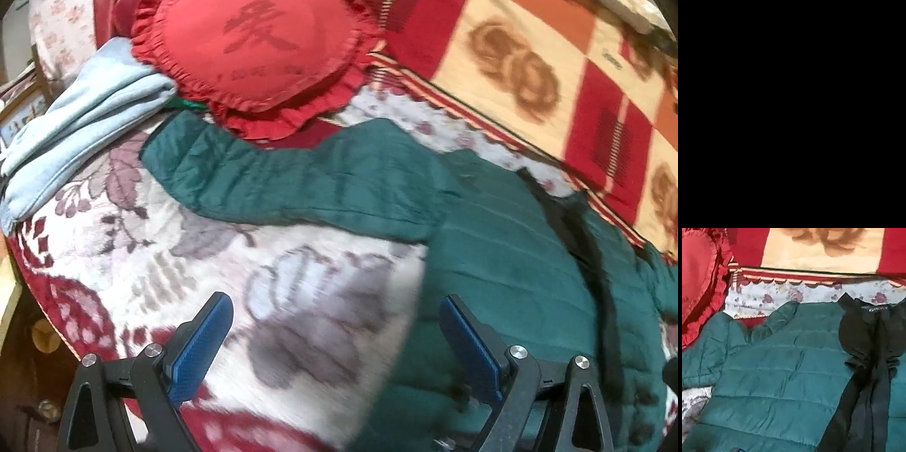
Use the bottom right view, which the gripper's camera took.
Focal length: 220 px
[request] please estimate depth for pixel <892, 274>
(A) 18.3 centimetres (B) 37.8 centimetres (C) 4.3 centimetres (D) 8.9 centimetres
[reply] (B)
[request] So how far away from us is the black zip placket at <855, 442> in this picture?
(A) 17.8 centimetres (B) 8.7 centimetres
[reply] (A)
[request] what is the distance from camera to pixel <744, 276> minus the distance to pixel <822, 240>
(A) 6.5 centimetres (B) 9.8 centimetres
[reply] (B)
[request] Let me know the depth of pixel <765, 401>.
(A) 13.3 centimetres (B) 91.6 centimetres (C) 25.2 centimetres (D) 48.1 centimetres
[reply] (C)
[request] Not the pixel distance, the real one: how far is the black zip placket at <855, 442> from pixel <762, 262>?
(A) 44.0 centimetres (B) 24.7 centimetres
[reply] (A)
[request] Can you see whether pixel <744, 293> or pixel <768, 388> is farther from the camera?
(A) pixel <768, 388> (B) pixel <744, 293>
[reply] (B)
